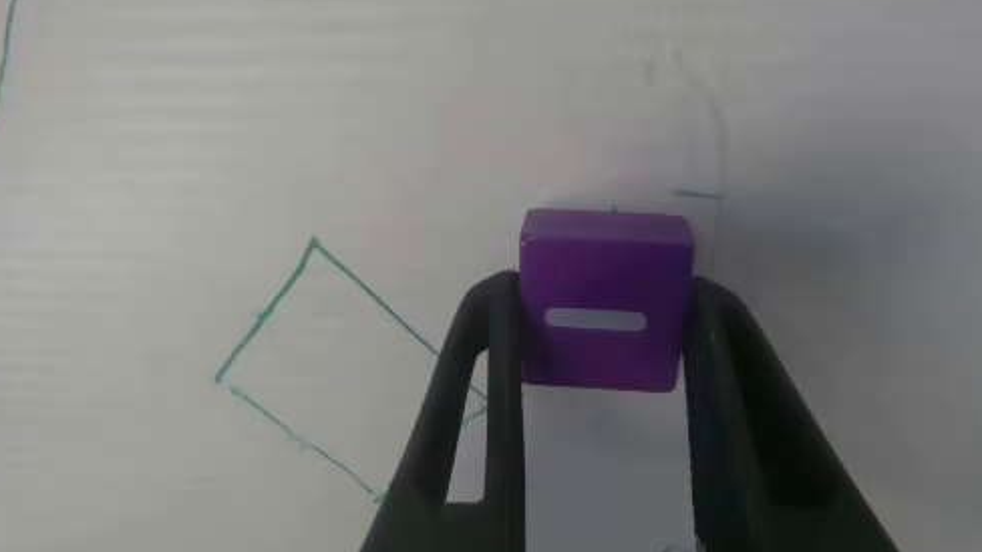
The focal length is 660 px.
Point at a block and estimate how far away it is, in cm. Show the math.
Location: (604, 270)
Edge pixels: (599, 387), (608, 212)
Size in pixels = sqrt((608 - 599)**2 + (387 - 212)**2) = 175 px
Actual size ~ 3.2 cm
Depth = focal length * actual size / size in pixels = 660 * 3.2 / 175 = 12.1 cm
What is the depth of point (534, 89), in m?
0.12
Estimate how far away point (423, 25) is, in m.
0.11
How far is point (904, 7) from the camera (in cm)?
10.5
